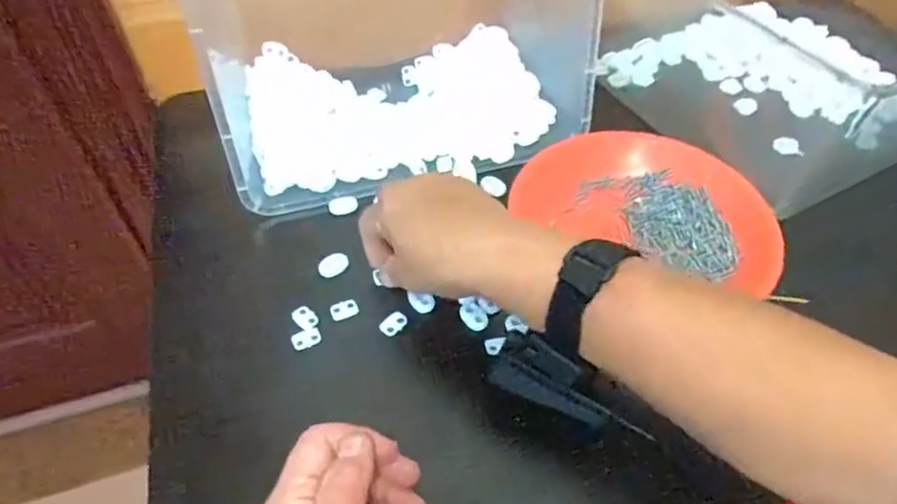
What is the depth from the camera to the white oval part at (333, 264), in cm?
44.6
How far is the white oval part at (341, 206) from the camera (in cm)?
48.5
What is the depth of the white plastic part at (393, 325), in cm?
41.6
